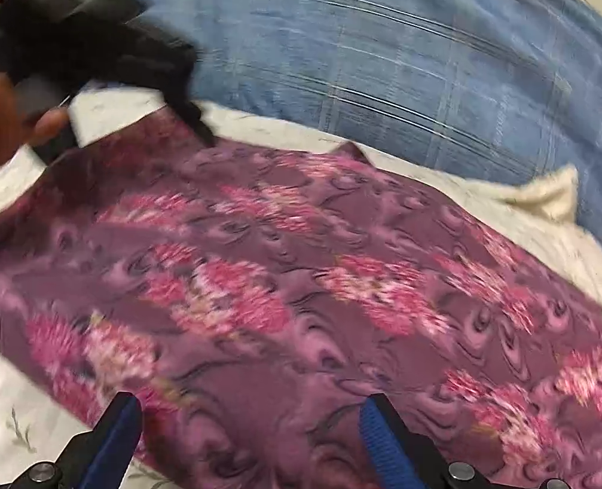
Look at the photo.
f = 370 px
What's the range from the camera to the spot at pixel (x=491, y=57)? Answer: 42.9 centimetres
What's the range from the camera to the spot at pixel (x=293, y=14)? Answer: 47.7 centimetres
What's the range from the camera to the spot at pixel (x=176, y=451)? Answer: 10.6 centimetres
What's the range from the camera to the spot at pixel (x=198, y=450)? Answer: 10.6 centimetres
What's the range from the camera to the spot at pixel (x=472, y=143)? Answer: 46.3 centimetres
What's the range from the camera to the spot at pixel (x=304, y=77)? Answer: 49.3 centimetres
